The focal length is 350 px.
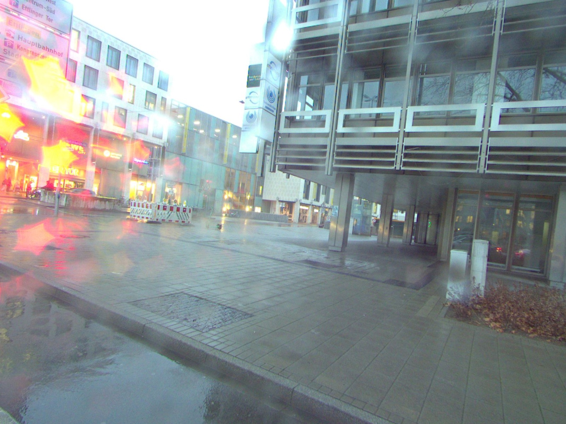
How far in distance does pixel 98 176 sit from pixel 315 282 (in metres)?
52.3

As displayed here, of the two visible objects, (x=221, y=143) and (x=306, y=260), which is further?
(x=221, y=143)

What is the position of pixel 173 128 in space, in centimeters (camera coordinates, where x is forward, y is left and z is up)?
(5910, 1819, 1341)

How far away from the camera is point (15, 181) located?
4895 centimetres

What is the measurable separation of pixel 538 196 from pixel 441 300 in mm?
9079

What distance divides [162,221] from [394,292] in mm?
15410

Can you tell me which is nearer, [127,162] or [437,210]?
[437,210]

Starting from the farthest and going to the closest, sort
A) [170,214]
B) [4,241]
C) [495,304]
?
1. [170,214]
2. [4,241]
3. [495,304]

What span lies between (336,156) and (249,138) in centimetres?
560

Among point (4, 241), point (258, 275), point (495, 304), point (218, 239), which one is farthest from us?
point (218, 239)

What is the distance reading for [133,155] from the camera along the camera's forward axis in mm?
50225

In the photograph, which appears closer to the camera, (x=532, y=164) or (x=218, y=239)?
(x=532, y=164)

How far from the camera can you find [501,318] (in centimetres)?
569

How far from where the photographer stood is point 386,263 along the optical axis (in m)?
12.2

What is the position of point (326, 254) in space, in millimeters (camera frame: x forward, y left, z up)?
(13244, -1685, -1562)

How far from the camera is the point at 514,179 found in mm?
10749

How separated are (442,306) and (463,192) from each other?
369 inches

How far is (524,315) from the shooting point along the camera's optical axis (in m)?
5.64

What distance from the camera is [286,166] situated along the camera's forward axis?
15.0m

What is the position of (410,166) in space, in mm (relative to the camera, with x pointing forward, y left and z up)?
(12433, -4576, 1589)

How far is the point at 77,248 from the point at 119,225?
23.3 feet

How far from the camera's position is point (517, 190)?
1327 cm

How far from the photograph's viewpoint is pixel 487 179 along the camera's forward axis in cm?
1130
